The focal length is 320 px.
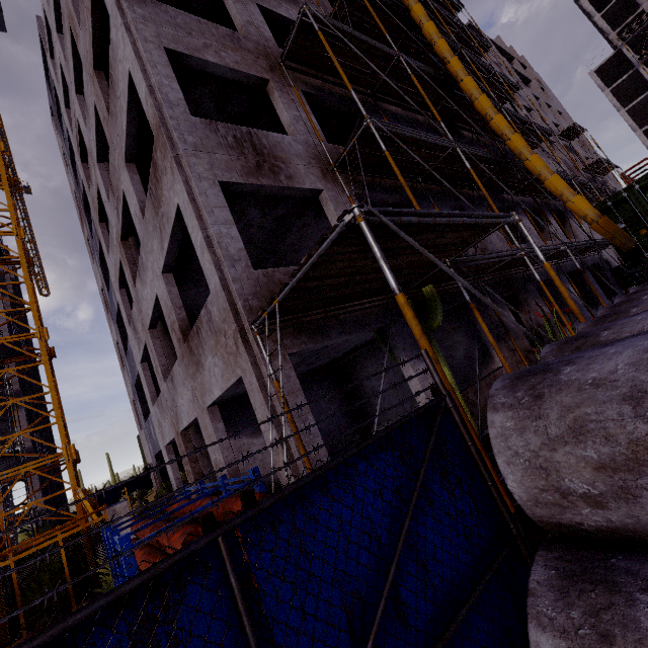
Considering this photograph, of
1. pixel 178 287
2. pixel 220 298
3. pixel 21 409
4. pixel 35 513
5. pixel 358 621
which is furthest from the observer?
pixel 21 409

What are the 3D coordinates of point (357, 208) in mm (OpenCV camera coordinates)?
(343, -1172, 3275)

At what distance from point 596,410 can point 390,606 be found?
1.64m

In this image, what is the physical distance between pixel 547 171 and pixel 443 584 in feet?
41.4

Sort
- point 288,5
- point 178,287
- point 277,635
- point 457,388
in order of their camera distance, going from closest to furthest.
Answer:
point 277,635
point 457,388
point 178,287
point 288,5

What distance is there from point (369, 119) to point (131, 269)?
10426mm

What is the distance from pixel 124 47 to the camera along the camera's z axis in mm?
7789

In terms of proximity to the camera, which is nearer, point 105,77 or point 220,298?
point 220,298

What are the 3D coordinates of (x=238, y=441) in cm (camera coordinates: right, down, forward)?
(-332, 458, 1257)

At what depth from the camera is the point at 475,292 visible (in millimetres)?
3750

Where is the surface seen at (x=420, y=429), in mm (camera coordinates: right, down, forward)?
(739, 809, 2477)

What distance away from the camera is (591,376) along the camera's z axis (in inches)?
80.2

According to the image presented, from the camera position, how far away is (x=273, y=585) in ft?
5.16

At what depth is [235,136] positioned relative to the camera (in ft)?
25.3

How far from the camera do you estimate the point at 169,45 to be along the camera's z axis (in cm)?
784

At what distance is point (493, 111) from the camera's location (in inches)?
451

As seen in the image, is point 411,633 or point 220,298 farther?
point 220,298

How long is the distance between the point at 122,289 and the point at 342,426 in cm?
1283

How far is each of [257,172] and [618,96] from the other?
7250 centimetres

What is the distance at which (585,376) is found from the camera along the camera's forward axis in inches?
81.4

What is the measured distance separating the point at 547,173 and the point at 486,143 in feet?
31.1

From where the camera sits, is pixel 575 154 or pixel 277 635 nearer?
pixel 277 635

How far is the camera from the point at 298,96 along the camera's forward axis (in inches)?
372
